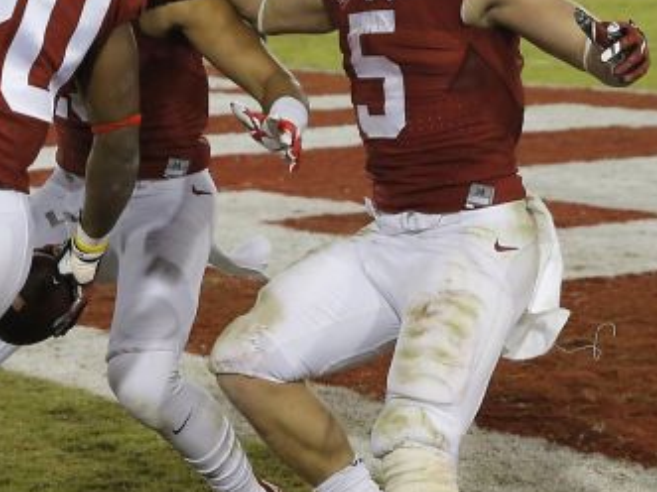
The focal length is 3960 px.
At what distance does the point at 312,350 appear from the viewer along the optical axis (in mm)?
7958

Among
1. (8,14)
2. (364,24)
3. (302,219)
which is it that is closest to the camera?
(8,14)

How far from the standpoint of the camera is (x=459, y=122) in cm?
817

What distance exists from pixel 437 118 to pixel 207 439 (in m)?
1.00

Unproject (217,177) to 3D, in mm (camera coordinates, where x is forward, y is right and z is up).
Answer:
(21822, -613, 378)

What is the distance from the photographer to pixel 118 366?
8.75m

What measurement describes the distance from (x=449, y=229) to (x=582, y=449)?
2.93 metres

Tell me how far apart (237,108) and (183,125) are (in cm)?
124

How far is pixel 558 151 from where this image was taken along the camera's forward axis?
944 inches

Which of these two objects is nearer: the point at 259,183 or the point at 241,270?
the point at 241,270

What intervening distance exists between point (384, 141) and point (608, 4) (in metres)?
48.7

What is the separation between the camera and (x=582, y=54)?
25.0 feet

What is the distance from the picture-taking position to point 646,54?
7.56 m

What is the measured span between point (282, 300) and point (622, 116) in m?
20.1

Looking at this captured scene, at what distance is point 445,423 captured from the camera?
296 inches

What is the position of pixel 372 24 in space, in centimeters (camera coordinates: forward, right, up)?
(825, 9, 46)

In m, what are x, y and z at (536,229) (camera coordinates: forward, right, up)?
(8.17, 0.43, 0.03)

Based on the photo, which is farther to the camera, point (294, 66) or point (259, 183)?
point (294, 66)

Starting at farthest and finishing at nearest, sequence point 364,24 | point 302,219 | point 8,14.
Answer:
point 302,219, point 364,24, point 8,14

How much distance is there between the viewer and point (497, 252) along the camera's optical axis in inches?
314

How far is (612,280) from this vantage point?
618 inches

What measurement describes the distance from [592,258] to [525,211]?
8475 millimetres

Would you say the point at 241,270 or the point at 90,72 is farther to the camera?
the point at 241,270
